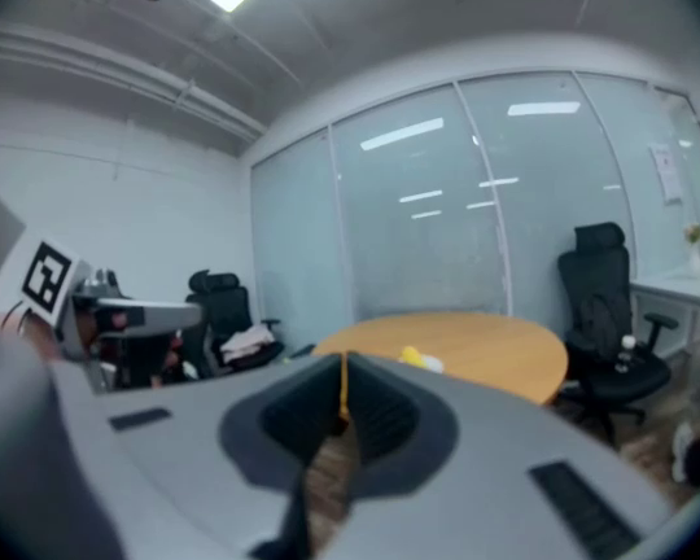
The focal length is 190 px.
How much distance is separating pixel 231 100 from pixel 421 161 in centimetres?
246.6

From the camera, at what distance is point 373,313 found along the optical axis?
4.649 feet

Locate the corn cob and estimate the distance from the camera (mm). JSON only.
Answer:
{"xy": [414, 357], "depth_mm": 571}

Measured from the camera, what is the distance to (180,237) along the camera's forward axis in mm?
1420

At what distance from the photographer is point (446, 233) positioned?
1.145 meters

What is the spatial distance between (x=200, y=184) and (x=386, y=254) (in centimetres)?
200.0

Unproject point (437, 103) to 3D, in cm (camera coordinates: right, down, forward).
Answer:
(65.0, -124.8, 101.4)

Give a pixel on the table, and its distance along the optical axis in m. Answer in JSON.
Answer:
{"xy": [494, 345], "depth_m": 0.619}

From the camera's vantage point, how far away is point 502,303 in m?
1.040

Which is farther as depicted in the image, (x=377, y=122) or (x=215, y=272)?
(x=215, y=272)

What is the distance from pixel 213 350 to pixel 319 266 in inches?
45.47

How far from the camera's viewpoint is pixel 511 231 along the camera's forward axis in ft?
3.163

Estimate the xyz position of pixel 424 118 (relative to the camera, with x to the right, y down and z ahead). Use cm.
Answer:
(54.7, -113.0, 107.7)

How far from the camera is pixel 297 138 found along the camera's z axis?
1.520 metres

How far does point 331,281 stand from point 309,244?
1.234ft

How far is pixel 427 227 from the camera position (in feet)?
3.915

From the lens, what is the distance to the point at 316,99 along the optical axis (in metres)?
1.410

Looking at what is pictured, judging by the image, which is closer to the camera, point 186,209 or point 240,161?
point 186,209

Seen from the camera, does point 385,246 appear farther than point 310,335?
No
